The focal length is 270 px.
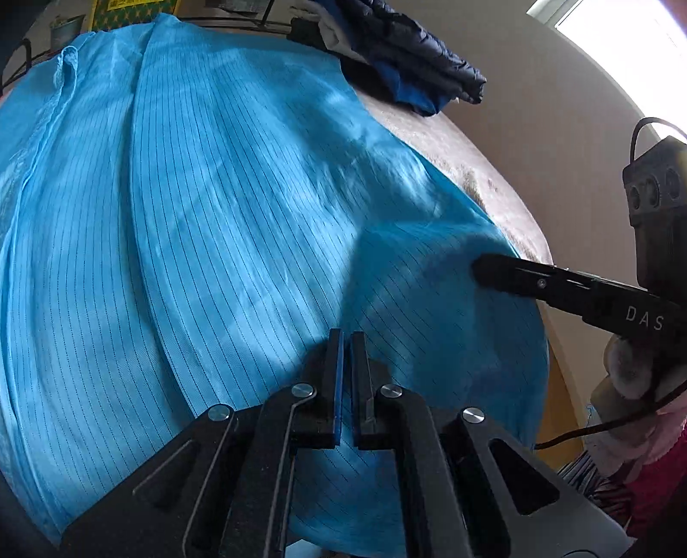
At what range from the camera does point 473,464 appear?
4.9 centimetres

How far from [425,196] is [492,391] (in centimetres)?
12.8

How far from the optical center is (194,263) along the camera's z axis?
0.365 feet

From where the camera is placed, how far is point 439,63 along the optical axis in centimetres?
27.5

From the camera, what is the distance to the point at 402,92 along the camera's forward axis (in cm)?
33.2

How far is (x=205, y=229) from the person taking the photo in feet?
0.395

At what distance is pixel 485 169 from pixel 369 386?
1.615ft

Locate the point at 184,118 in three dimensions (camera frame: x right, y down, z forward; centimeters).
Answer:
(-12.1, -12.1, 15.0)

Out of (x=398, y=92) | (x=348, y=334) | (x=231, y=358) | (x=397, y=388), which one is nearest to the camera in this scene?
(x=397, y=388)

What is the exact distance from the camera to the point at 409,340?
13.0 centimetres

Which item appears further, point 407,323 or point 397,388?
point 407,323

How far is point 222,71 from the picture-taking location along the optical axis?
0.195 meters

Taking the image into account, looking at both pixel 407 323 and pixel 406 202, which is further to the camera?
pixel 406 202

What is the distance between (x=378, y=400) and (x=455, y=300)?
0.079 m

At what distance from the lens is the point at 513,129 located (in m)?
0.806

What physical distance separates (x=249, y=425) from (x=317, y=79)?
0.974ft

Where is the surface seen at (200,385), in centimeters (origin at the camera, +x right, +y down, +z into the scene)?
(-5.7, 4.3, 9.1)

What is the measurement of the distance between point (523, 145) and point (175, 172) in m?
1.169

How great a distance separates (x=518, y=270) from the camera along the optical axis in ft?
0.386

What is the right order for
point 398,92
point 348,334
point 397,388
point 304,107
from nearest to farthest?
point 397,388 < point 348,334 < point 304,107 < point 398,92

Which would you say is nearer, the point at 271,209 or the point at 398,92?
the point at 271,209

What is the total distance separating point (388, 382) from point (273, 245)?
8.8 cm

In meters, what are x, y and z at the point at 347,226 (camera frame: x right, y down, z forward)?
(0.002, -0.031, 0.159)
